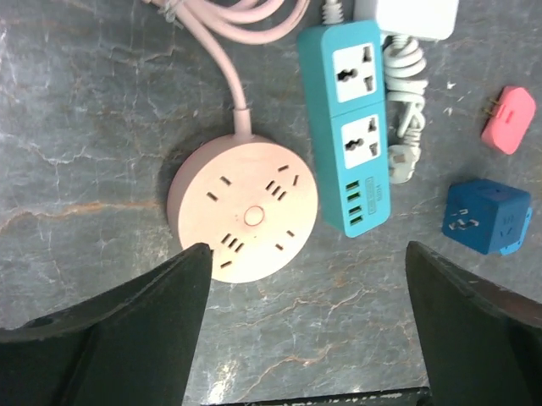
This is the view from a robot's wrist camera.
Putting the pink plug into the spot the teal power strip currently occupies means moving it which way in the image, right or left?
left
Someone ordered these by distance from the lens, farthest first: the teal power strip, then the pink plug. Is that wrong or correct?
wrong
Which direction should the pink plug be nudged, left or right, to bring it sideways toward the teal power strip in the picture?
left
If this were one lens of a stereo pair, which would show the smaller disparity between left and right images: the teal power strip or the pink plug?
the pink plug
